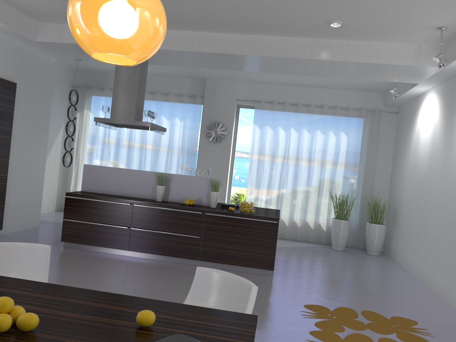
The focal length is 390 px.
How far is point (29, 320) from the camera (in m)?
1.510
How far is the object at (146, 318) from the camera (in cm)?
169.8
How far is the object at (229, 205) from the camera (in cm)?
645.2
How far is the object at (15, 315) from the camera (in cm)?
159.7
